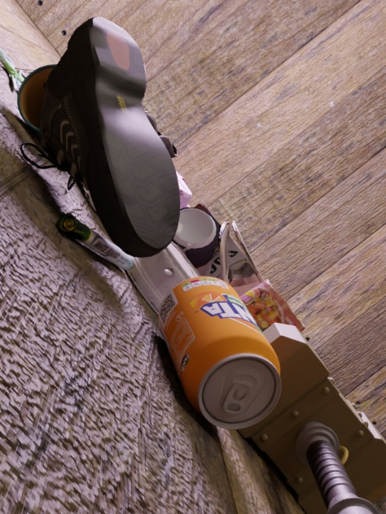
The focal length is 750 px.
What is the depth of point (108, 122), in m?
0.667
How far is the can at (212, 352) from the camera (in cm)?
63.3
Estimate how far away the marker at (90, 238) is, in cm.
68.0
